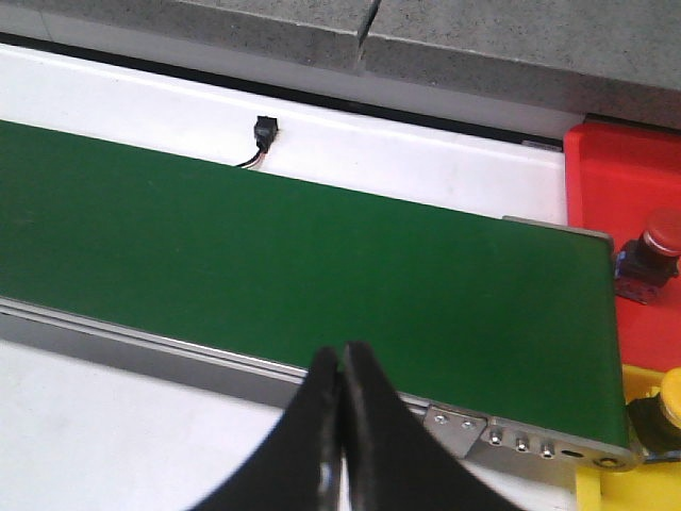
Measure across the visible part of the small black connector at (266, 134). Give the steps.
Actual span ≈ 3.5 cm
Opposite edges: (266, 117), (266, 152)
Apparent span = 152 - 117 = 35 px
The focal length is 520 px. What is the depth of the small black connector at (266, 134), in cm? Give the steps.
Depth = focal length × actual span / apparent span = 520 × 3.5 / 35 = 52.0 cm
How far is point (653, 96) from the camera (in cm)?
43.5
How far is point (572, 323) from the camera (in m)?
0.321
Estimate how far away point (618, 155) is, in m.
0.488
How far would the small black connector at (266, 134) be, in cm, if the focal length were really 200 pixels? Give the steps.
Depth = focal length × actual span / apparent span = 200 × 3.5 / 35 = 20.0 cm
